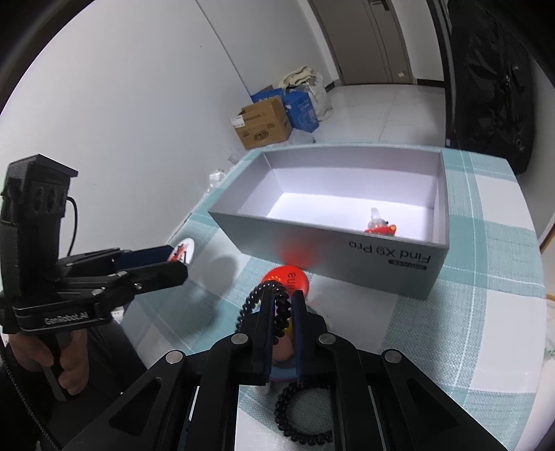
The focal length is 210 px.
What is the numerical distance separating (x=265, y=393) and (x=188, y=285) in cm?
14.8

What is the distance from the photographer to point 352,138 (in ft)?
3.546

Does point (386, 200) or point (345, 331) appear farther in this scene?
point (386, 200)

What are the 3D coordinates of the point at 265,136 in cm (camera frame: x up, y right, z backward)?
(55.2, -9.6, -103.9)

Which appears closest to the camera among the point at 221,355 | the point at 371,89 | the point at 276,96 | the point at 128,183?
the point at 221,355

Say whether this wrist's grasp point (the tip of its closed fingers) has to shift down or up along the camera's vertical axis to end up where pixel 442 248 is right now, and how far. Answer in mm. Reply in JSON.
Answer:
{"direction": "up", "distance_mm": 33}

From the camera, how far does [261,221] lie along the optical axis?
0.145m

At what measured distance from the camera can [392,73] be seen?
1471 millimetres

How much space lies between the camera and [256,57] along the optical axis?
3.449 feet

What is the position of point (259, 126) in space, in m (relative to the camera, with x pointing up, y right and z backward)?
(0.597, -0.123, -0.995)

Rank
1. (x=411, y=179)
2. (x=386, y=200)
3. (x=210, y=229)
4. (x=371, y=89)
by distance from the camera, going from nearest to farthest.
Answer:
(x=411, y=179) → (x=386, y=200) → (x=210, y=229) → (x=371, y=89)

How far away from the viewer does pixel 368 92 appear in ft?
5.020

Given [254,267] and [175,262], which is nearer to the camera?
[175,262]

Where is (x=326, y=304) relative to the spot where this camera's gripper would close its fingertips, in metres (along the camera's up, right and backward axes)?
(-0.010, 0.031, -0.024)

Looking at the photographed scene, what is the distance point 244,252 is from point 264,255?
0.029 metres

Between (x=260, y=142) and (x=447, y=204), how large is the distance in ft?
3.675

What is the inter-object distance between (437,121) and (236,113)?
49.63 inches

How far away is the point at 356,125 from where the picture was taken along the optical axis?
3.852 ft

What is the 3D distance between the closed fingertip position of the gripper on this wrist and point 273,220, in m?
0.051

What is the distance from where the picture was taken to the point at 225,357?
6.6cm

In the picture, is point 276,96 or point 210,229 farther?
point 276,96

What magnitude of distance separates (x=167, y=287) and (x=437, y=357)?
188 millimetres

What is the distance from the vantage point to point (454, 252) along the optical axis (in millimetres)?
132

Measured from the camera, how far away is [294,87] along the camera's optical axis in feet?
3.730

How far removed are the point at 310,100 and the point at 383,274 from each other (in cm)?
141.8

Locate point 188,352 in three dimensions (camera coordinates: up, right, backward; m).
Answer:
(-0.103, -0.087, -0.163)

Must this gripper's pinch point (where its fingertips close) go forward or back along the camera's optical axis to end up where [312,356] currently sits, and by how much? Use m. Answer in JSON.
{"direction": "back", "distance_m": 0.058}
